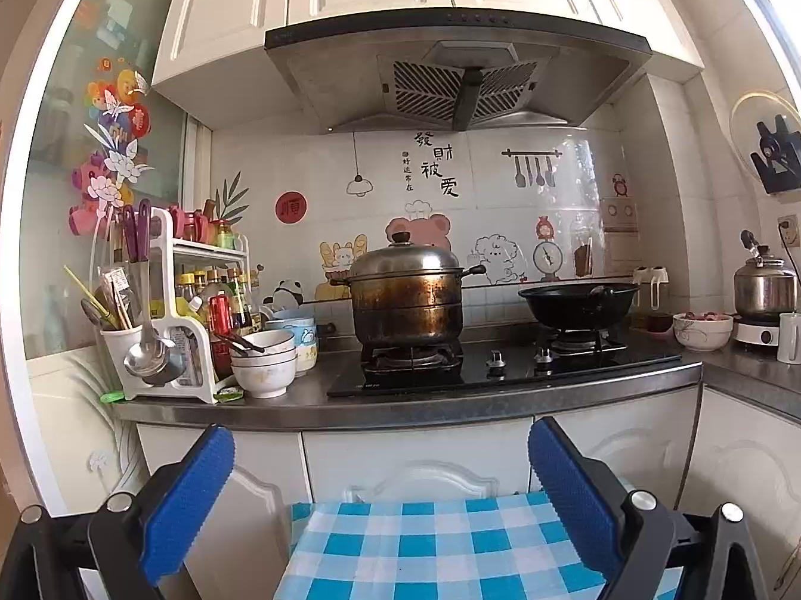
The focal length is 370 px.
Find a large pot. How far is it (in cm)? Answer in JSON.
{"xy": [404, 288], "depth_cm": 72.7}
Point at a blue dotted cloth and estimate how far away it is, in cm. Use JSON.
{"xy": [467, 597], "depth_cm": 35.4}
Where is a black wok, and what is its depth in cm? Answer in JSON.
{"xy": [593, 307], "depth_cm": 69.1}
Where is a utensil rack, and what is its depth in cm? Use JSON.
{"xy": [172, 248], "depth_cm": 61.2}
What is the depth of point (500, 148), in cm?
102.8
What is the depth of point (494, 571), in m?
0.397
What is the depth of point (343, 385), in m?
0.671
